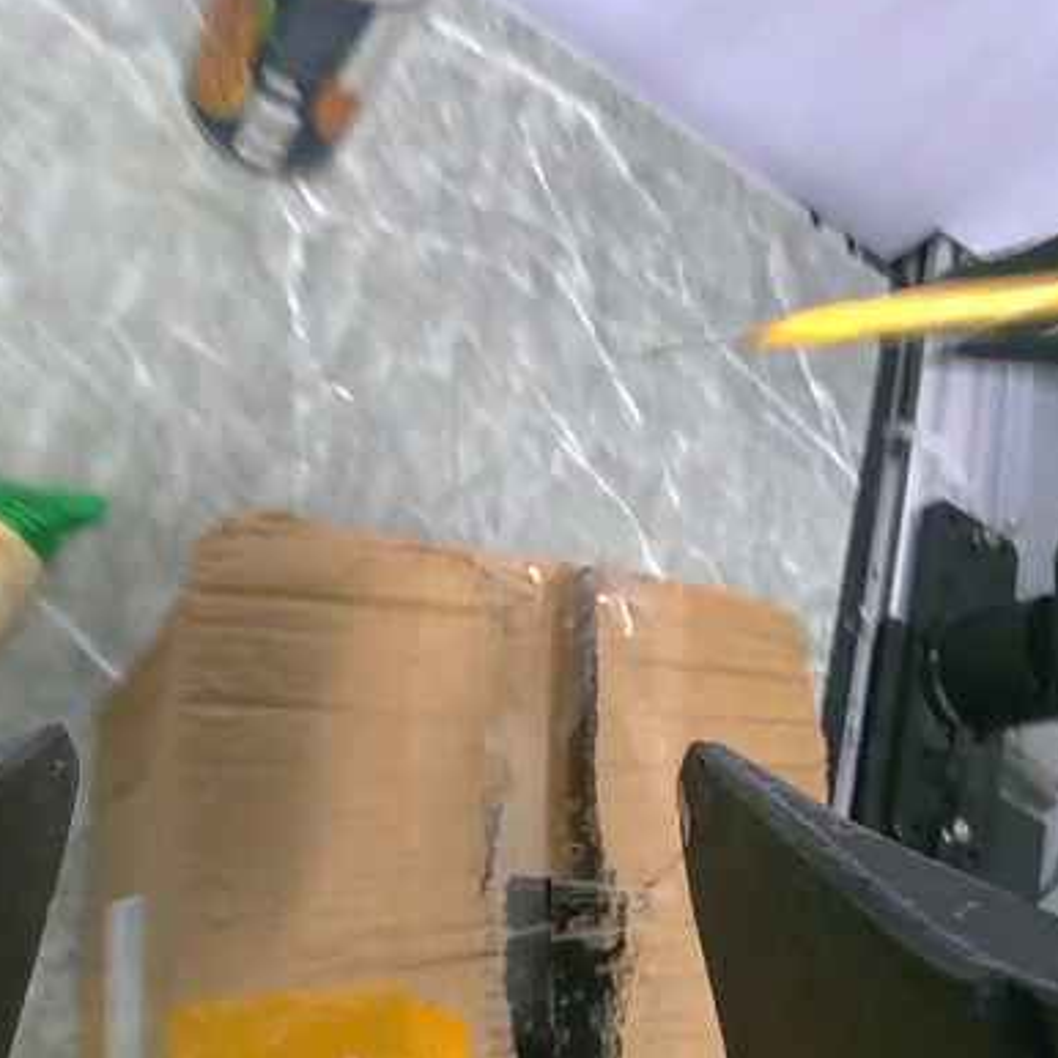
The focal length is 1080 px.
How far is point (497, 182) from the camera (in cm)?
52.4
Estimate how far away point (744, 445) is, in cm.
55.1
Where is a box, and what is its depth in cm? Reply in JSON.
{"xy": [385, 766], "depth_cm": 23.0}
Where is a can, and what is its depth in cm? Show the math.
Position in the image: (294, 50)
Endpoints: (203, 23), (377, 81)
Apparent size = sqrt((377 - 203)^2 + (81 - 23)^2) = 183 px
True size: about 7.3 cm
Distance from the camera = focal length * true size / apparent size = 1080 * 7.3 / 183 = 43.1 cm
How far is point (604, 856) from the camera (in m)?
0.245
